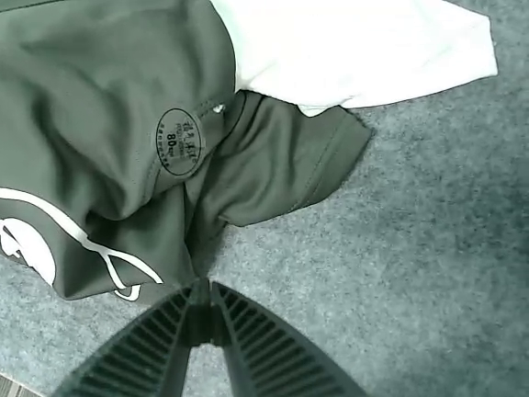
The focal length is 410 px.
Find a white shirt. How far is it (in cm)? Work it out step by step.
Location: (345, 45)
Opposite edges: (236, 58), (495, 58)
Span in the image = 495 - 236 = 259 px
Real span: about 13.8 cm
Depth = focal length * real span / span in the image = 410 * 13.8 / 259 = 21.8 cm
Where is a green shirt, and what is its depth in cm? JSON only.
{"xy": [78, 138], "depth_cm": 19.3}
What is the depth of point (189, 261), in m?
0.226
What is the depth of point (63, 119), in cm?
19.0
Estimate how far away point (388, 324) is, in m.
0.236
